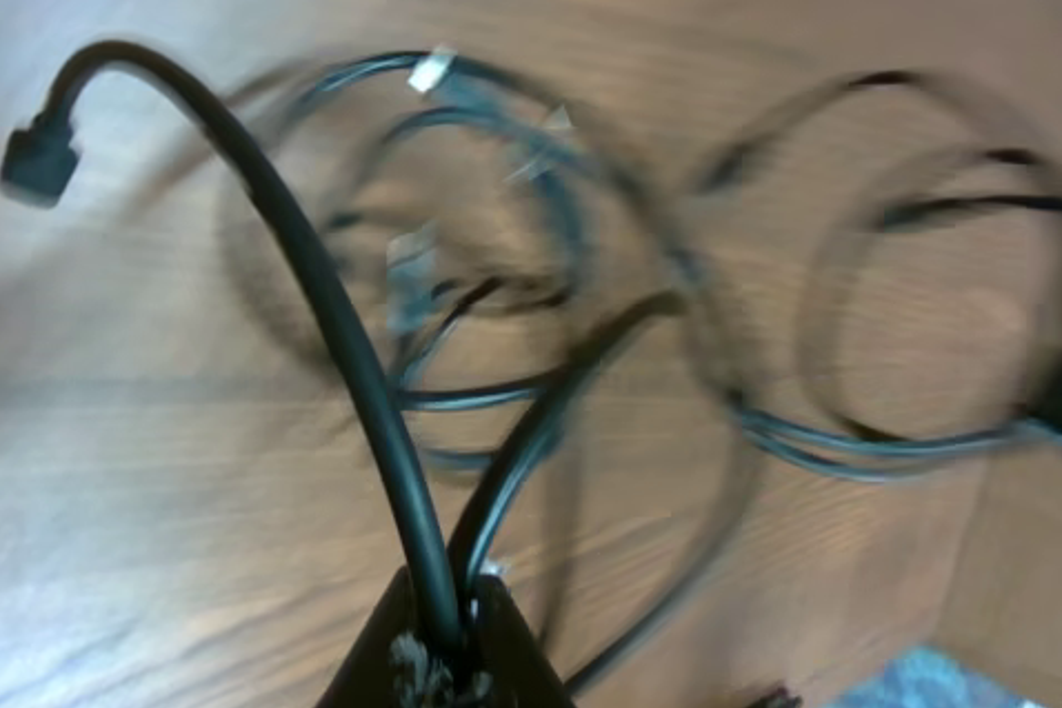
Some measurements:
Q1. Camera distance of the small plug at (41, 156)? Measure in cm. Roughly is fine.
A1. Around 19 cm.

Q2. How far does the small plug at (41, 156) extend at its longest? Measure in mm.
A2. Around 24 mm.

